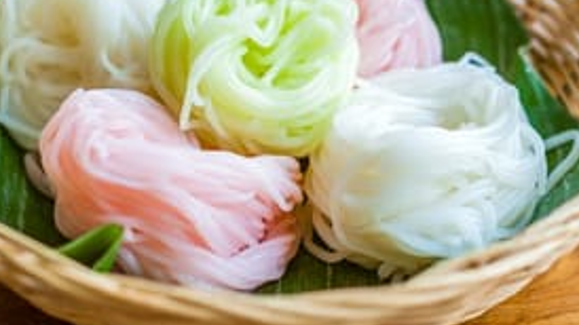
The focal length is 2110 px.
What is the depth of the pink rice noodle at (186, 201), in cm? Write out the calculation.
Opposite edges: (39, 139), (296, 251)
True size: about 7.0 cm
Apparent size = sqrt((296 - 39)^2 + (251 - 139)^2) = 280 px
Depth = focal length * true size / apparent size = 2110 * 7.0 / 280 = 52.8 cm
